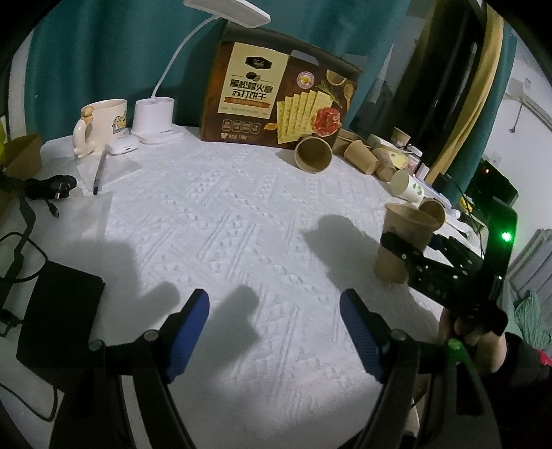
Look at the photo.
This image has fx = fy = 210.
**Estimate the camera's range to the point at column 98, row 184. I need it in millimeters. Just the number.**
207

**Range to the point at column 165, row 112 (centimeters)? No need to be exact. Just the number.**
34

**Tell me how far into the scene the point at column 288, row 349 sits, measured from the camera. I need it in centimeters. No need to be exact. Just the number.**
16

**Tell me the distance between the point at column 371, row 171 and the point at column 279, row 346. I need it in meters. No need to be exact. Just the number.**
0.51

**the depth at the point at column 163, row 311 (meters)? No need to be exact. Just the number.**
0.14

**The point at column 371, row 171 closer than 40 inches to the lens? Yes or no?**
yes

